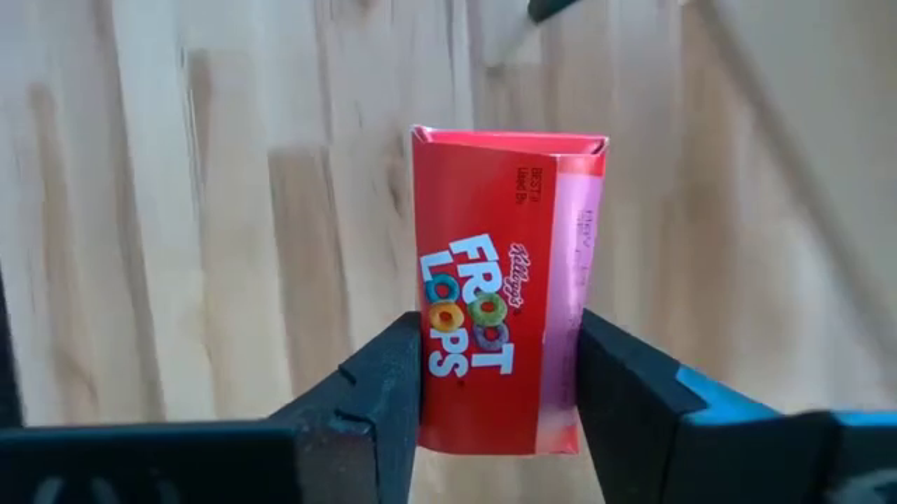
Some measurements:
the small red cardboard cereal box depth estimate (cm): 8.4
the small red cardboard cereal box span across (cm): 3.3
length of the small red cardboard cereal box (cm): 6.5
